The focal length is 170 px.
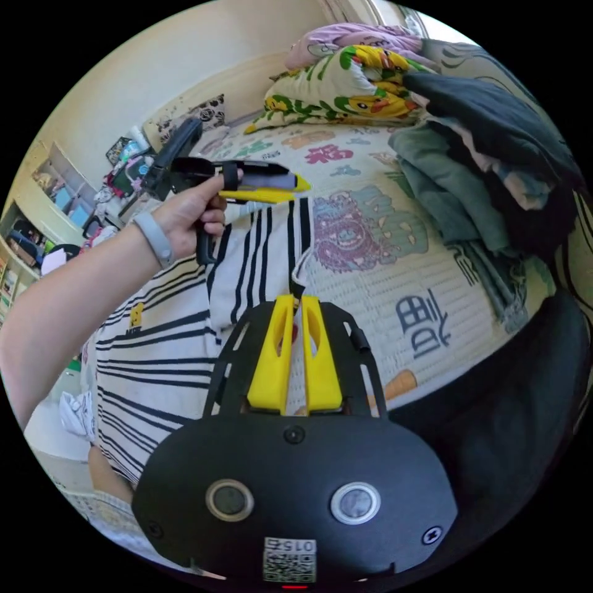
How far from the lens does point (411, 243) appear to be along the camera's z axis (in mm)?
169

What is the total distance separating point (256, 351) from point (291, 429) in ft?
0.130

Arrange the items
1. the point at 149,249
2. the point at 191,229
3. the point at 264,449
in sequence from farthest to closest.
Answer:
the point at 191,229
the point at 149,249
the point at 264,449

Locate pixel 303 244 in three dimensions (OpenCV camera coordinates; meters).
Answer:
(0.007, -0.066, 0.198)

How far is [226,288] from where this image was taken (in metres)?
0.204

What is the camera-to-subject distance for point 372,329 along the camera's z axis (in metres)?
0.145

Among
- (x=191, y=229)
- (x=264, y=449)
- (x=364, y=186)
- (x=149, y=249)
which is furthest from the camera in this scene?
(x=364, y=186)

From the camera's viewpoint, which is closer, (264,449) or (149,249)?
(264,449)

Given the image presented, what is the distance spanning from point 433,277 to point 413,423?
14.3 cm

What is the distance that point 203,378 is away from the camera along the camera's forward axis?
0.547 feet

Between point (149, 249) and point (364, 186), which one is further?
point (364, 186)

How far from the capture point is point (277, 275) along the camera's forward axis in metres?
0.192

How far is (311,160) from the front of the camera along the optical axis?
0.290 meters

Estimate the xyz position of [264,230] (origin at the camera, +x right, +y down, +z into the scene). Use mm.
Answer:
(-45, -97, 225)

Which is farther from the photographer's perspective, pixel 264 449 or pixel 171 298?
pixel 171 298

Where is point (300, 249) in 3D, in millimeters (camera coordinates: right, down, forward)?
(3, -60, 197)

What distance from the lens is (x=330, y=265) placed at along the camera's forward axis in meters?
0.179

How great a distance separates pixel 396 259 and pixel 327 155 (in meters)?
0.295

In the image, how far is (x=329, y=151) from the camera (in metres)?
0.299

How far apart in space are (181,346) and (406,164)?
1.385 feet

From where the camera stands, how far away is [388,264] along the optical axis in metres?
0.165

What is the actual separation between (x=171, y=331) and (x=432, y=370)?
0.310m

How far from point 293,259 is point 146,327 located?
0.269 m
